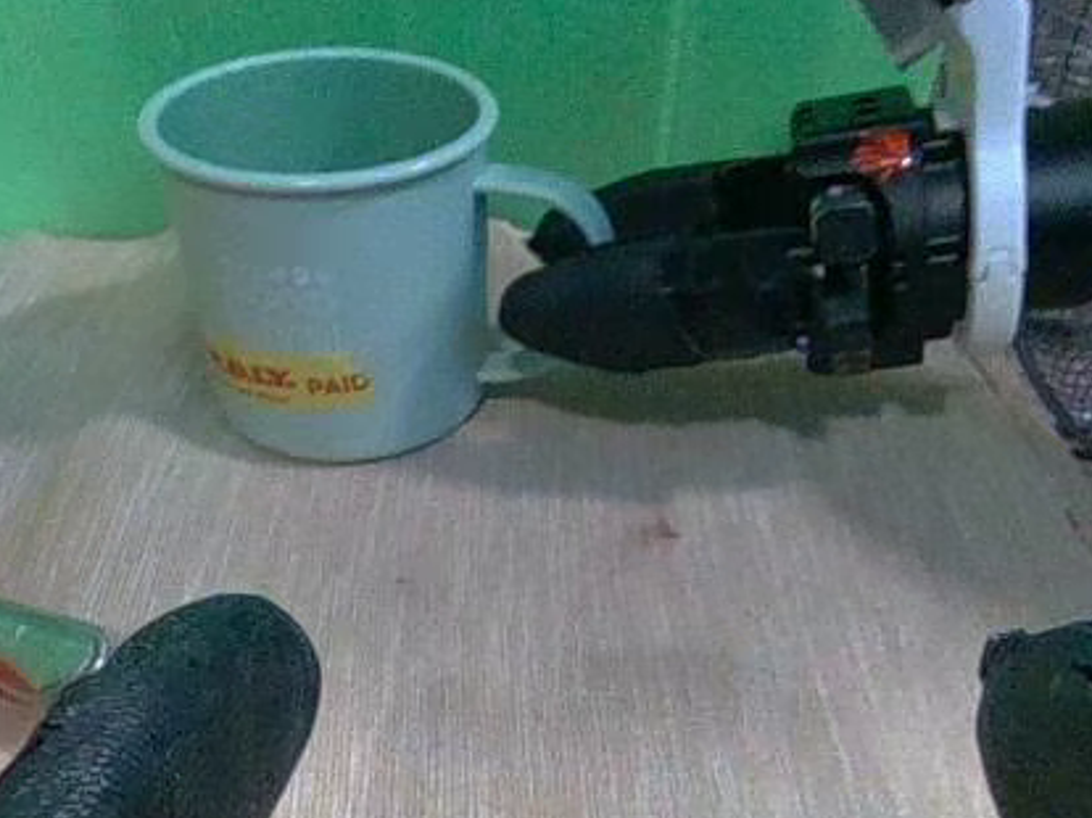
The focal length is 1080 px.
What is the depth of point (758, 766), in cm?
21.0
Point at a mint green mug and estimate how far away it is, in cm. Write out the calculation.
Pixel: (346, 344)
Edges: (189, 293), (572, 181)
Span in the image = √((572 − 189)² + (293 − 181)²) = 399 px
Physical span ≈ 9.2 cm
Depth = focal length × physical span ÷ span in the image = 1080 × 9.2 ÷ 399 = 24.9 cm
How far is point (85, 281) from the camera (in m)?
0.341
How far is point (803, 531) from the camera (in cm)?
26.0
